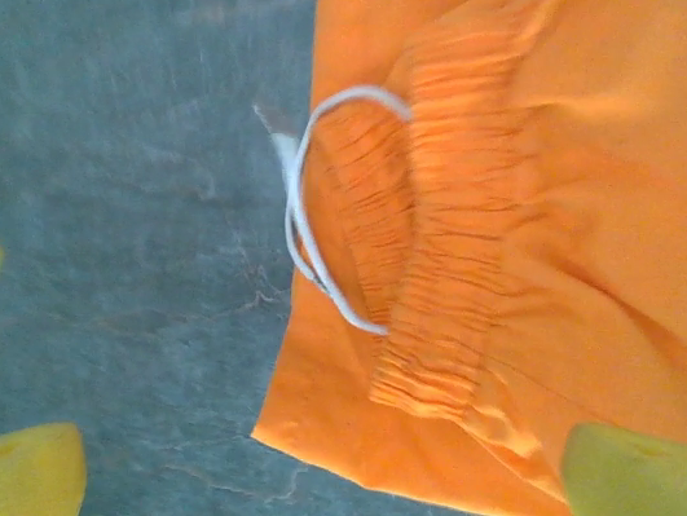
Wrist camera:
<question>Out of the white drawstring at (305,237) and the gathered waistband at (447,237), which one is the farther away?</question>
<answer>It's the white drawstring.</answer>
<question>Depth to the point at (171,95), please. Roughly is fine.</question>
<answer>Estimated at 29 cm.</answer>
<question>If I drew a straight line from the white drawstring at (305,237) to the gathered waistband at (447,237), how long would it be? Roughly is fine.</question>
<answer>That's roughly 7 cm.</answer>
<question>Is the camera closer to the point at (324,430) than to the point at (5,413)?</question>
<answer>yes</answer>
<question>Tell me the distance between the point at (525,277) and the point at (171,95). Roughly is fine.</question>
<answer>That's roughly 22 cm.</answer>
